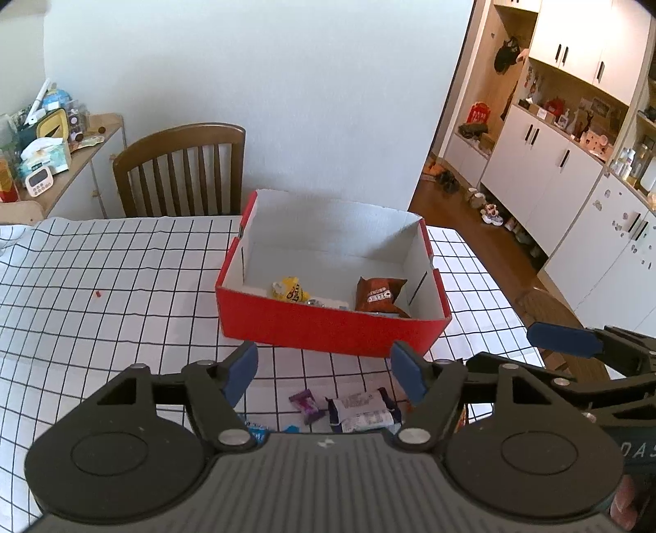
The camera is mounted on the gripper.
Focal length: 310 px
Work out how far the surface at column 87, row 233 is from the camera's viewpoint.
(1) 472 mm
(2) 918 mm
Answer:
1
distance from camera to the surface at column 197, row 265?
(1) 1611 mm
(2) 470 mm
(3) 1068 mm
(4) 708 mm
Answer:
2
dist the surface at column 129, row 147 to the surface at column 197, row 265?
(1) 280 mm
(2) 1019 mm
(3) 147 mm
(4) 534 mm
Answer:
4
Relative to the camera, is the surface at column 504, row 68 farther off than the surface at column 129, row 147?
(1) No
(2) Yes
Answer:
2
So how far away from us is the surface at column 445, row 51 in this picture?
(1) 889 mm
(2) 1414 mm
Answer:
1
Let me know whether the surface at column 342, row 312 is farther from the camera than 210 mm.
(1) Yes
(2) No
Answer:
1
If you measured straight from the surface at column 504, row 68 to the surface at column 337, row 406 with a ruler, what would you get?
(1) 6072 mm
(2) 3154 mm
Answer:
2
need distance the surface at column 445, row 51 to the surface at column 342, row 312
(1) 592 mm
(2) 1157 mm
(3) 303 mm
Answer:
2
